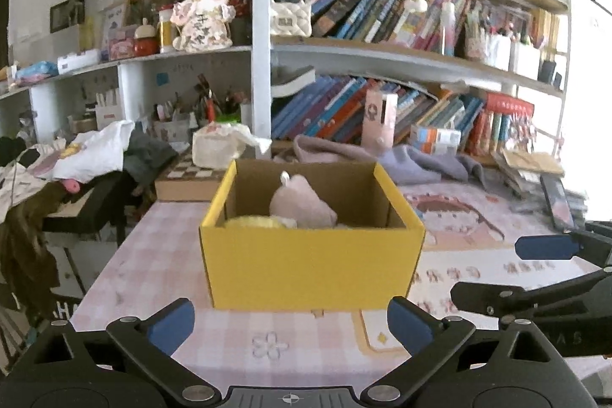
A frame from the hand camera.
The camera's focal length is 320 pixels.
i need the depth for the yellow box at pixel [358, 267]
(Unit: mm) It's 335 millimetres away.
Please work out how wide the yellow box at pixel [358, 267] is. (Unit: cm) Something like 23.4 centimetres.
